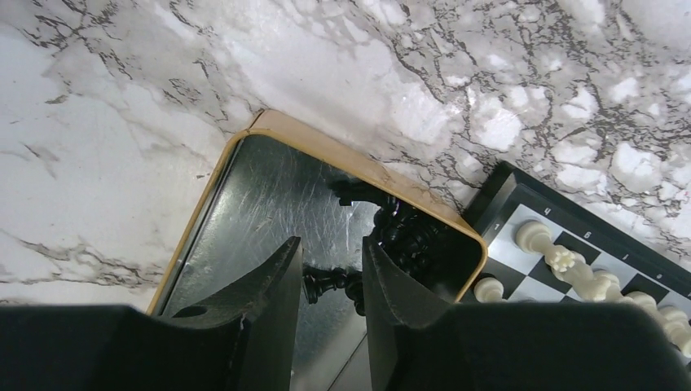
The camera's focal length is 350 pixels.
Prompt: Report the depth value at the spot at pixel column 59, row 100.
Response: 15.3 cm

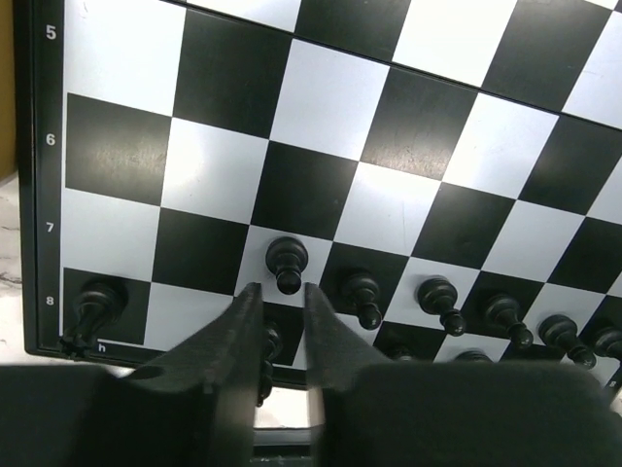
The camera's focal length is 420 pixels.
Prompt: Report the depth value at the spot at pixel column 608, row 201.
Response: 16.3 cm

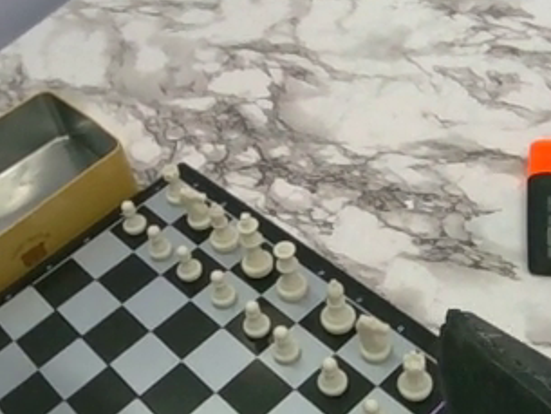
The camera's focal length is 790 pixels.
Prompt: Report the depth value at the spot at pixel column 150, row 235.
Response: 50.1 cm

